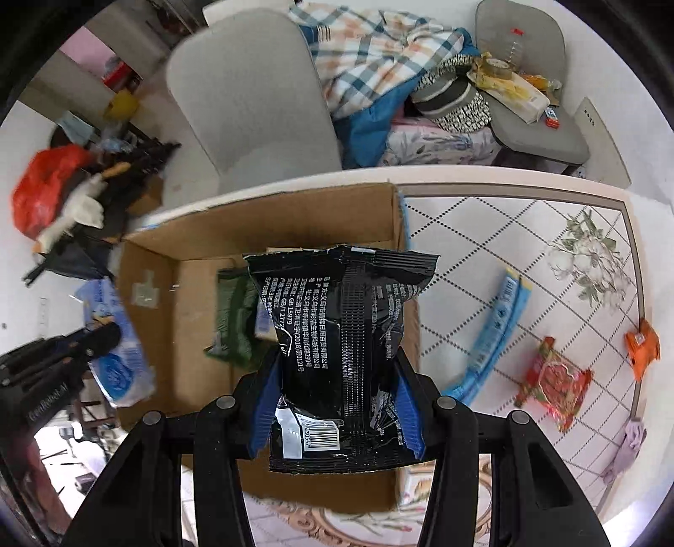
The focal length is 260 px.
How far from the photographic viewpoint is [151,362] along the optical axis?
28.4cm

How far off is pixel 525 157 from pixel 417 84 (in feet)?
1.44

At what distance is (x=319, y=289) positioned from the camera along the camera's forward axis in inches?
4.06

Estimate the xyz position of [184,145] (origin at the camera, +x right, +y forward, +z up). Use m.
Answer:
(-1.068, 1.423, 0.997)

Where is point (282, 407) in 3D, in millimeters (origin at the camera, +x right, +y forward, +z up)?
(-23, 105, -54)

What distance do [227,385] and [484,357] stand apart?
29.8cm

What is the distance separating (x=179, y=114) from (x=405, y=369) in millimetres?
2466

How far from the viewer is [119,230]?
1.30 meters

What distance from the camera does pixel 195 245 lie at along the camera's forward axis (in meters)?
0.28

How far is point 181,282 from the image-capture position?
1.090 feet

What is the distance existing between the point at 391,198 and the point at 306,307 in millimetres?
134

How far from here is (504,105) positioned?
0.55 m

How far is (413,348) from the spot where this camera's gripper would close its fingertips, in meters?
0.06

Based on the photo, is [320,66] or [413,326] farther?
[320,66]

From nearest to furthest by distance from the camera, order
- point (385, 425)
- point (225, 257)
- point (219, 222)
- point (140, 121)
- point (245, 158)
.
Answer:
1. point (385, 425)
2. point (219, 222)
3. point (225, 257)
4. point (245, 158)
5. point (140, 121)

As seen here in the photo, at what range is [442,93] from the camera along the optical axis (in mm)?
546

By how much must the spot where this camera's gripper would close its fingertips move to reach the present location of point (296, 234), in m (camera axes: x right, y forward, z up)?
(-0.041, 0.134, 0.090)

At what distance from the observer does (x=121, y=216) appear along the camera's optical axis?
1.27 metres

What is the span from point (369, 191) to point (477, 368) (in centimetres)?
19.4

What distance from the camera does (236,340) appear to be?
9.99 inches

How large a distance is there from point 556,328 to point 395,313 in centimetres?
27.2

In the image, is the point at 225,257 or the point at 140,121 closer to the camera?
the point at 225,257

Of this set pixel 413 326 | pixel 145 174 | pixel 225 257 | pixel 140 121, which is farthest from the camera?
pixel 140 121

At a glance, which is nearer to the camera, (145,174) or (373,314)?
(373,314)

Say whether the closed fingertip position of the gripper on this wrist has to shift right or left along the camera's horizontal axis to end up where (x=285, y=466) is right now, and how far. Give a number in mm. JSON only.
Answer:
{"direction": "left", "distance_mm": 22}

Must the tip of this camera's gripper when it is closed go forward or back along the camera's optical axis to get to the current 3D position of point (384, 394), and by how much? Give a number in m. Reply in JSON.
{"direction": "back", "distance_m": 0.028}

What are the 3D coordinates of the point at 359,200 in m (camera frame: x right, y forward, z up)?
(0.020, 0.202, 0.069)
